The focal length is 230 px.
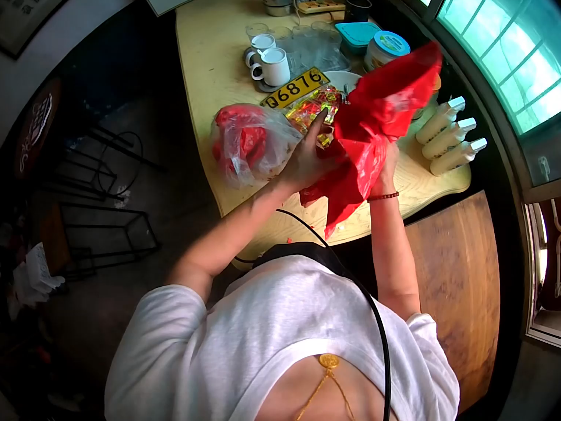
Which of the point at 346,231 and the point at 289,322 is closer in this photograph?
the point at 289,322

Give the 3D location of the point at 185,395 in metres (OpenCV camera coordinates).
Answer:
(-0.072, 0.147, 0.122)

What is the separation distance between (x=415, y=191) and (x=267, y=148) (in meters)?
0.46

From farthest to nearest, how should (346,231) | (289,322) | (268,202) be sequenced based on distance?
(346,231)
(268,202)
(289,322)

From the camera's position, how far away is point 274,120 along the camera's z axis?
505 mm

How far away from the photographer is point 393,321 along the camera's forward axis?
22.7 cm

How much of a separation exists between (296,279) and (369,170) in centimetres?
16.5

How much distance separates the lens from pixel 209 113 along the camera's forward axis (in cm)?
69.2

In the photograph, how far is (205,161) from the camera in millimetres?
677

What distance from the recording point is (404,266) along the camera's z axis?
1.091 ft

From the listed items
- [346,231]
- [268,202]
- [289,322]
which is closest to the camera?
[289,322]

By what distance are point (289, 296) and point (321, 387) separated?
0.12 m

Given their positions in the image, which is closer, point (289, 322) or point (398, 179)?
point (289, 322)

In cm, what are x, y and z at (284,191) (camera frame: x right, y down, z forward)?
(0.6, -2.9, 33.4)

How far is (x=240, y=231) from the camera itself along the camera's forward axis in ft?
1.13

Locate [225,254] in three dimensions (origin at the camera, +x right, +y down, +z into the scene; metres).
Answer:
(-0.086, 0.069, 0.343)

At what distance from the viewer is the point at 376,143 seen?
0.953 feet

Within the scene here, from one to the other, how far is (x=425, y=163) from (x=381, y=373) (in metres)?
0.65

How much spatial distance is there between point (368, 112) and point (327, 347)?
308 mm

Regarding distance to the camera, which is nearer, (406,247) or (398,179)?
(406,247)

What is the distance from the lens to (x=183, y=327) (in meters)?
0.20

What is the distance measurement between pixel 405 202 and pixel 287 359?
22.77 inches

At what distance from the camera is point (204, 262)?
32.6 cm
